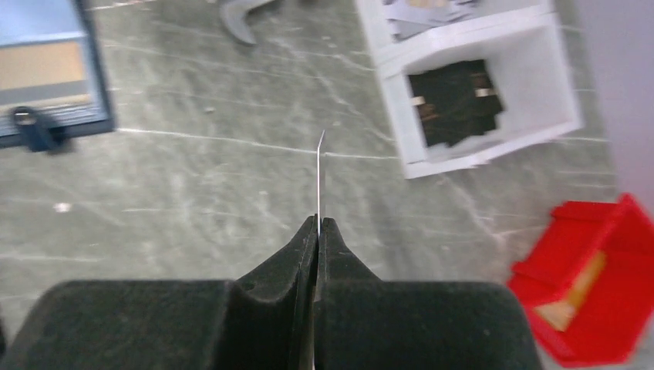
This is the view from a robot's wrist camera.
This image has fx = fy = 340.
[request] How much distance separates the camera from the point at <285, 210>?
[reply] About 35.2 centimetres from the camera.
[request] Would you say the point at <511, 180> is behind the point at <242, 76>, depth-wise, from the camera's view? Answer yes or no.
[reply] yes
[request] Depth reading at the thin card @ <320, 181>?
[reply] Somewhere near 35.9 centimetres.
